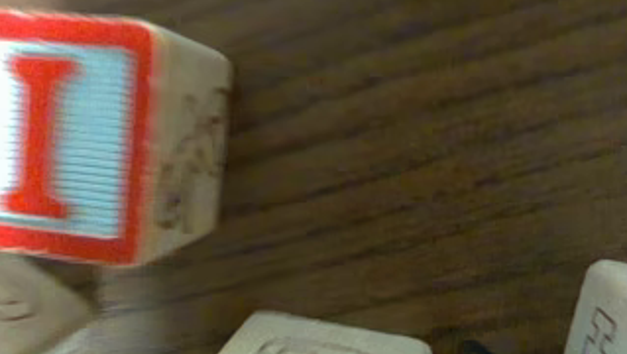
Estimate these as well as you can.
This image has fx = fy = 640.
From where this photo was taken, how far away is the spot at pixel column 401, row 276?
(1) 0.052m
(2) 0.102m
2
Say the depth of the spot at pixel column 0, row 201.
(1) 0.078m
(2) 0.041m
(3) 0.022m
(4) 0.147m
1
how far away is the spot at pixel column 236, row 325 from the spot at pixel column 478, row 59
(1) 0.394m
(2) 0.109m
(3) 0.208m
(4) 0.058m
4
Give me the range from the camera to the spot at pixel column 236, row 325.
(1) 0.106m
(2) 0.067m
1
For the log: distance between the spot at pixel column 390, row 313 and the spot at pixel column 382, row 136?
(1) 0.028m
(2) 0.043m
1
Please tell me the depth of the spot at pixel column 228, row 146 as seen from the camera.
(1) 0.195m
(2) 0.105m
2
